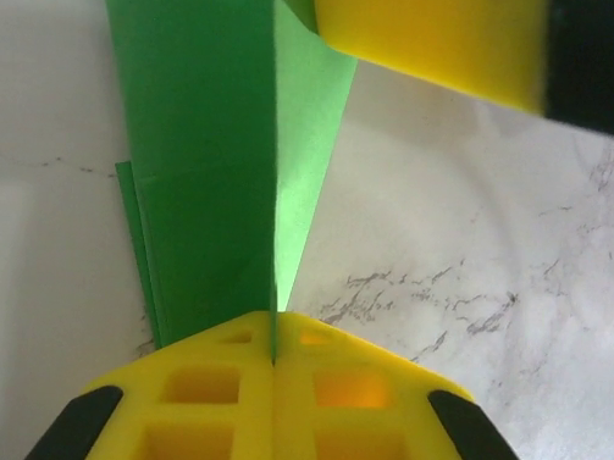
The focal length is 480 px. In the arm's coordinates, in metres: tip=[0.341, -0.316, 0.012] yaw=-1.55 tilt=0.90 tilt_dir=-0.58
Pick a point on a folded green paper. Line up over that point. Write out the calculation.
Folded green paper: at (198, 118)
Spot straight below the gripper: (265, 336)
Gap right in the image ≈ -0.020 m
Gap up in the image ≈ 0.040 m
Image right, in the arm's axes = (cos(yaw), sin(yaw)) = (cos(-1.55), sin(-1.55)) = (0.021, -1.000)
Image up, in the arm's axes = (-sin(yaw), cos(yaw)) = (1.000, 0.021)
Move = gap right * image right + gap up * image up = -0.020 * (0.021, -1.000) + 0.040 * (1.000, 0.021) = (0.040, 0.021) m
New position = tip + move = (0.341, -0.316) + (0.040, 0.021) = (0.381, -0.295) m
Length of the move = sqrt(0.040^2 + 0.021^2) = 0.045 m
Lined up already (within 0.02 m)? 0.045 >= 0.02, so no
